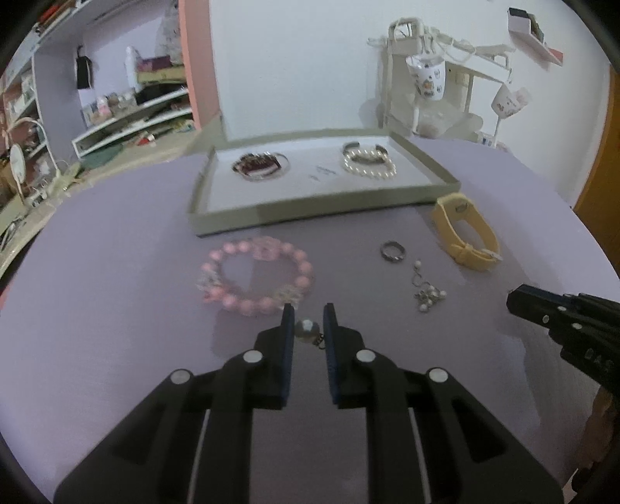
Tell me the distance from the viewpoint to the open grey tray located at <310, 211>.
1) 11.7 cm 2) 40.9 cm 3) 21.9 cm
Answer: 3
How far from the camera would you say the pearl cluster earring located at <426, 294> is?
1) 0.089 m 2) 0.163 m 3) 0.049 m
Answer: 2
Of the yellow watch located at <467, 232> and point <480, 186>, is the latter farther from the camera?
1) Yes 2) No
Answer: 1
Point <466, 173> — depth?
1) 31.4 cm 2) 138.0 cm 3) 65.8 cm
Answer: 1
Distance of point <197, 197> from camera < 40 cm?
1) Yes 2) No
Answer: 1
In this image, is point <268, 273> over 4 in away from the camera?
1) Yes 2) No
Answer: 1
